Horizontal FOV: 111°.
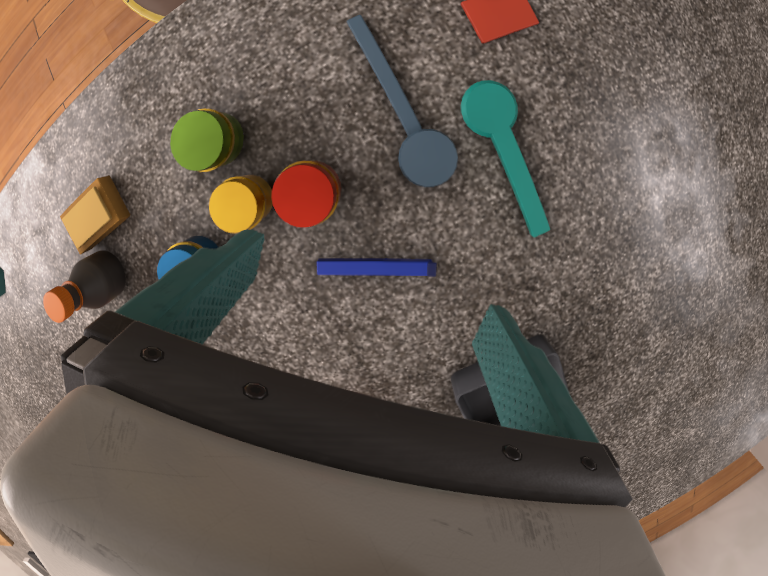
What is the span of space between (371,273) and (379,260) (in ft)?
0.053

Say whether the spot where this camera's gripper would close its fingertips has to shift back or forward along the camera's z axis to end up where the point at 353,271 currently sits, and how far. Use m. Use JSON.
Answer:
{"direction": "forward", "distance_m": 0.236}

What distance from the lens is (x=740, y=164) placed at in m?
0.371

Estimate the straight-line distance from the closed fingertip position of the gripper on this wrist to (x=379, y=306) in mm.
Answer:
265

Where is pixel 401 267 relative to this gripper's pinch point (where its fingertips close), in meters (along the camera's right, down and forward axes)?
(0.024, -0.023, 0.234)

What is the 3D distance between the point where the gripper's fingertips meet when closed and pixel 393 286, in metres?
0.256

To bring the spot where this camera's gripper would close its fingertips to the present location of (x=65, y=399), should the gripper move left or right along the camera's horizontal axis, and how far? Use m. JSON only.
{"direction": "left", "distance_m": 0.044}

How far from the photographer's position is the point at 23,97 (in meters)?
1.116

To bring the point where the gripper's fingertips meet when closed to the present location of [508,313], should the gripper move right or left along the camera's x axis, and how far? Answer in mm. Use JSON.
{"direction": "right", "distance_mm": 64}

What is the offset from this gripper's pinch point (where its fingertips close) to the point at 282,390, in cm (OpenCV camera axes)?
(-1.3, 1.7, -11.7)

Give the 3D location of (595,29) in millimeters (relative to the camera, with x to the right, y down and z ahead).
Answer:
(232, -284, 328)

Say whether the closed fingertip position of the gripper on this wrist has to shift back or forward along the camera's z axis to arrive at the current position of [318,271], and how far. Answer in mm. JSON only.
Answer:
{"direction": "forward", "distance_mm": 236}

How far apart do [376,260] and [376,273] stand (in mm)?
14

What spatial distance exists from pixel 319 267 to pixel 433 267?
121 mm

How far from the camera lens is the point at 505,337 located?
0.158 metres

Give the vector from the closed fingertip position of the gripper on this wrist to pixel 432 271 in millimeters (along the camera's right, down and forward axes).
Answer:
(57, -19, 233)

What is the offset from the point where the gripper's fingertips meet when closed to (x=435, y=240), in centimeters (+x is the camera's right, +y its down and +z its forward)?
(6.0, -5.3, 23.6)

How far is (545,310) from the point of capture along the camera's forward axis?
45.1cm

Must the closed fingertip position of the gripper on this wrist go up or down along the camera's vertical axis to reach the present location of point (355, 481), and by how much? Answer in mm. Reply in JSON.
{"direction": "down", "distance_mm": 27}

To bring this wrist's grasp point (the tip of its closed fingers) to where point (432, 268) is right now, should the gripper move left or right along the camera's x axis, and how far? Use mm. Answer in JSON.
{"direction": "right", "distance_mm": 56}
